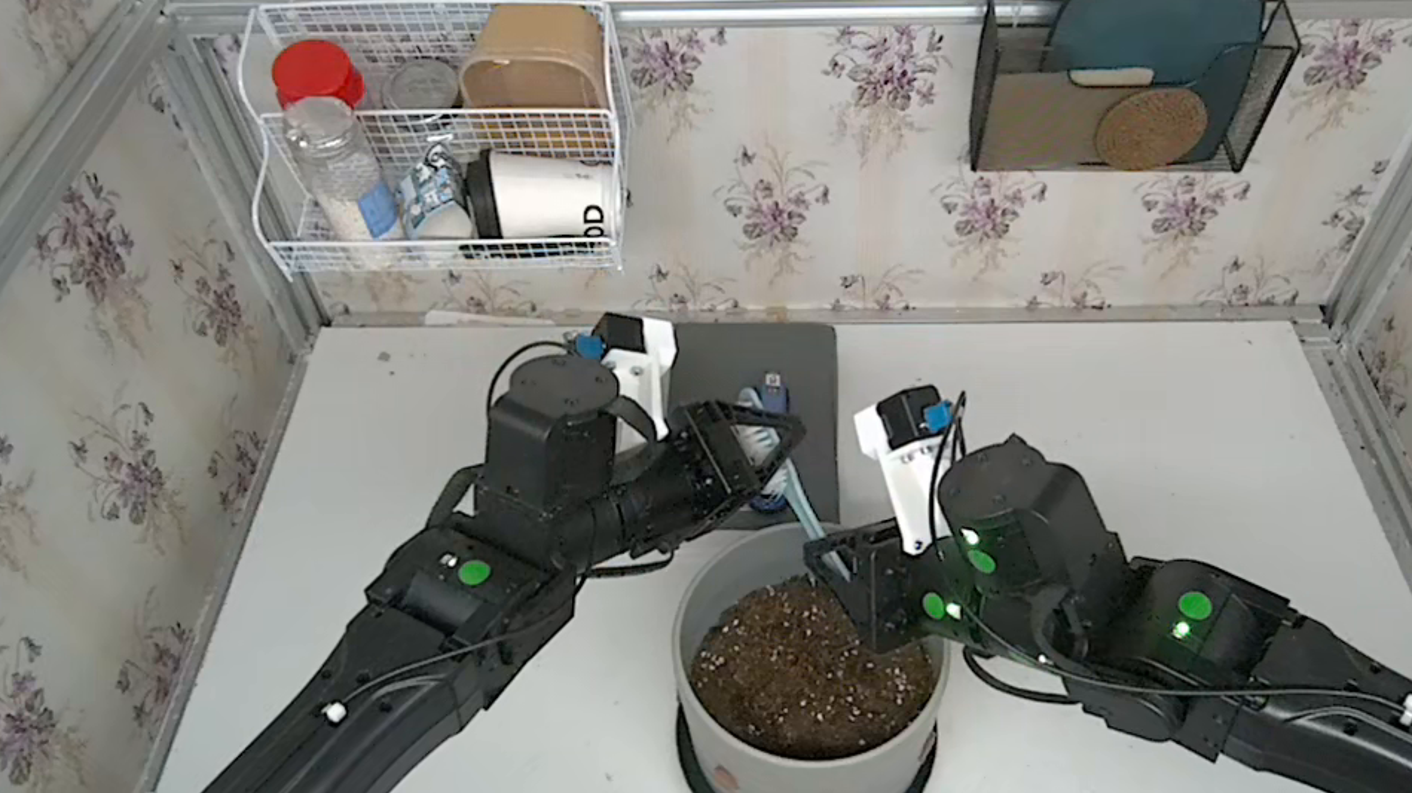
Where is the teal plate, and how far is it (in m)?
(1204, 48), 0.953 m
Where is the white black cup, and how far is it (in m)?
(512, 195), 0.950 m
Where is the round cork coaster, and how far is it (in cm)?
(1140, 128), 98.7 cm
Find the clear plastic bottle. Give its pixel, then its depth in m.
(335, 171), 0.925 m
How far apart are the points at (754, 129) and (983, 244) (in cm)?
29.2
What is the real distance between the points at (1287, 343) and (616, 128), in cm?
77.5
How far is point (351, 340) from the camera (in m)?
1.240
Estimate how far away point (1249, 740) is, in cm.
48.2
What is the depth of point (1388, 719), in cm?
46.6
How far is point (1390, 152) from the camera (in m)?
1.108
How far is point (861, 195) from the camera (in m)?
1.163
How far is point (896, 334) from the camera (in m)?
1.228
